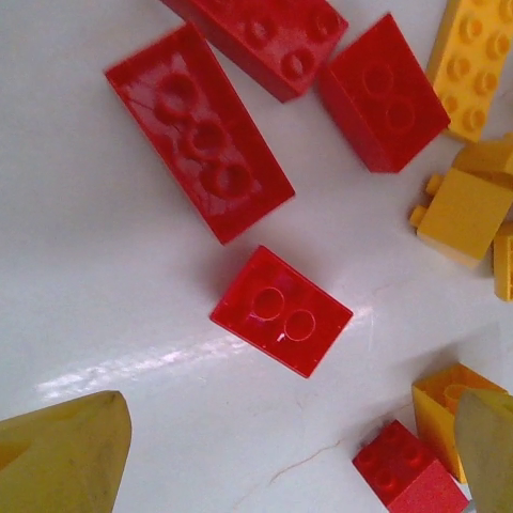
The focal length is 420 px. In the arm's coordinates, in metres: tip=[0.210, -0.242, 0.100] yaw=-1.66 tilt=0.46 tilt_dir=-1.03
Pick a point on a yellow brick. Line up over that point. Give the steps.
Yellow brick: pixel (472, 45)
Spot straight below the gripper: (228, 328)
Error right in the picture ≈ 0.112 m
Error up in the picture ≈ 0.105 m
Picture right, in the arm's axes = (cos(yaw), sin(yaw)) = (cos(-1.66), sin(-1.66)) = (-0.089, -0.996)
Picture up, in the arm's axes = (-sin(yaw), cos(yaw)) = (0.996, -0.089)
Move = error right × picture right + error up × picture up = 0.112 × (-0.089, -0.996) + 0.105 × (0.996, -0.089) = (0.095, -0.121) m
New position = tip + move = (0.210, -0.242) + (0.095, -0.121) = (0.305, -0.363) m
Length of the move = √(0.095² + (-0.121)²) = 0.154 m
Already lined up (within 0.02 m)? 0.154 ≥ 0.02, so no
